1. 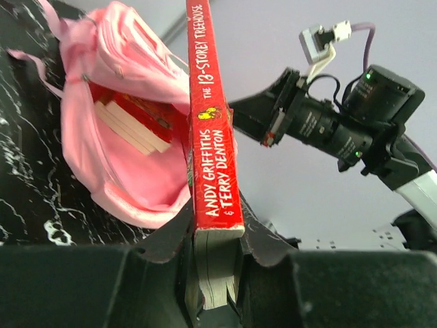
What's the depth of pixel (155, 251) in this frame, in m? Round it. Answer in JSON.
{"estimate_m": 0.07}

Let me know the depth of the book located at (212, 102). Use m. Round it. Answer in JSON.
{"estimate_m": 0.12}

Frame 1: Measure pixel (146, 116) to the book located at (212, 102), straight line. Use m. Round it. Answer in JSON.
{"estimate_m": 0.39}

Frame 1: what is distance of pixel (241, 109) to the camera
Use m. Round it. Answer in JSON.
{"estimate_m": 0.35}

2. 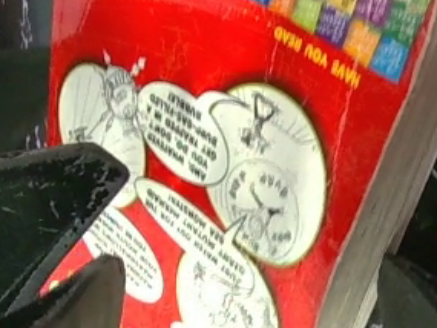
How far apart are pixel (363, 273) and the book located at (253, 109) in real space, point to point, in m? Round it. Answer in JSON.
{"estimate_m": 0.05}

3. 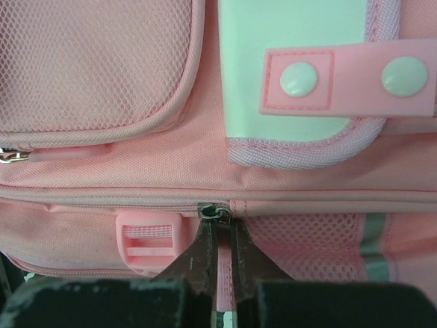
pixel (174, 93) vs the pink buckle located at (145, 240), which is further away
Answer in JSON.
{"estimate": "pink buckle located at (145, 240)"}

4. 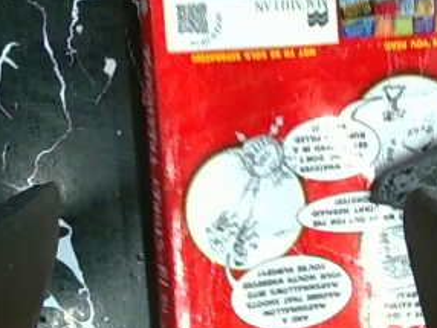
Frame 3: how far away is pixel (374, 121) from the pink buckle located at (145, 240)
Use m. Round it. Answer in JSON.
{"estimate_m": 0.12}

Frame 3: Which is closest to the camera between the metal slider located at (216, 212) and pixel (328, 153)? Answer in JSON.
{"estimate": "pixel (328, 153)"}

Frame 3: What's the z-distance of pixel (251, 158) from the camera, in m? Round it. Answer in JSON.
{"estimate_m": 0.12}

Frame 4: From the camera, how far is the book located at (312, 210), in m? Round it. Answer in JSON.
{"estimate_m": 0.23}

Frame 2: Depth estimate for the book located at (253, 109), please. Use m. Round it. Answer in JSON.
{"estimate_m": 0.14}

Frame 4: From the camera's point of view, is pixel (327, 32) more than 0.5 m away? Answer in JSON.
{"estimate": false}

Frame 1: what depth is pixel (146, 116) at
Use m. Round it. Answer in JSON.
{"estimate_m": 0.48}

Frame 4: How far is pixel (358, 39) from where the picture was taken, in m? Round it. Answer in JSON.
{"estimate_m": 0.23}

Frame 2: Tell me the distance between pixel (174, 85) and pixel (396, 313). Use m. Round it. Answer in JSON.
{"estimate_m": 0.08}

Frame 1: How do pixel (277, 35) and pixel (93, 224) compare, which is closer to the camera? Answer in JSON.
{"estimate": "pixel (93, 224)"}

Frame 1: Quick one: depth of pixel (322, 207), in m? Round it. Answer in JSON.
{"estimate_m": 0.82}

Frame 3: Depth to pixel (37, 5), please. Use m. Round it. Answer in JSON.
{"estimate_m": 0.13}

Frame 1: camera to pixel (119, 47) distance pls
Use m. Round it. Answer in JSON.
{"estimate_m": 0.42}

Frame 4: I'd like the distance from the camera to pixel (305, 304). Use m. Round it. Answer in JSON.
{"estimate_m": 0.23}

